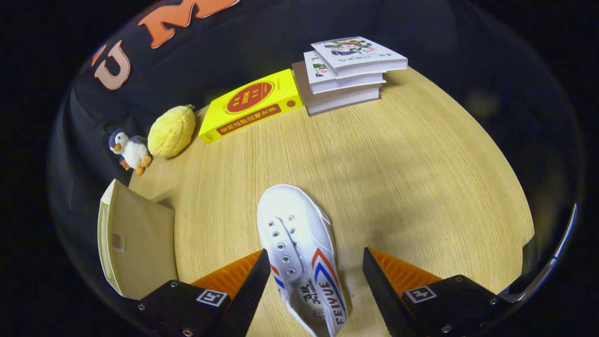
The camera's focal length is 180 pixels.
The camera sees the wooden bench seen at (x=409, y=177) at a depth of 0.22 meters.
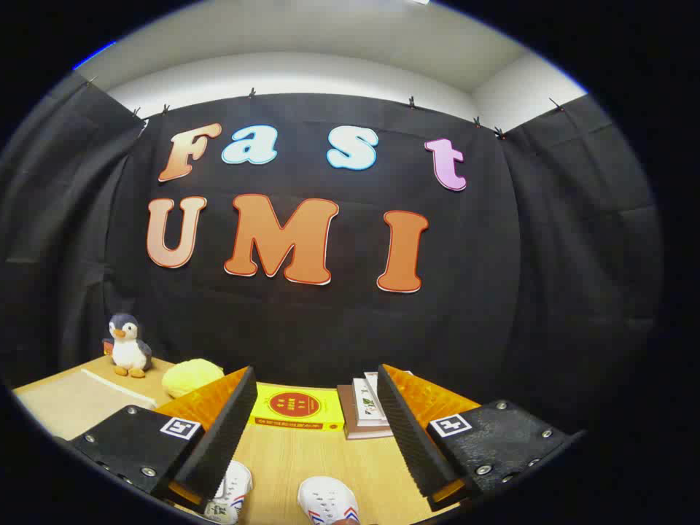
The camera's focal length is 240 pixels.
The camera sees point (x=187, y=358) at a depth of 0.68 meters.
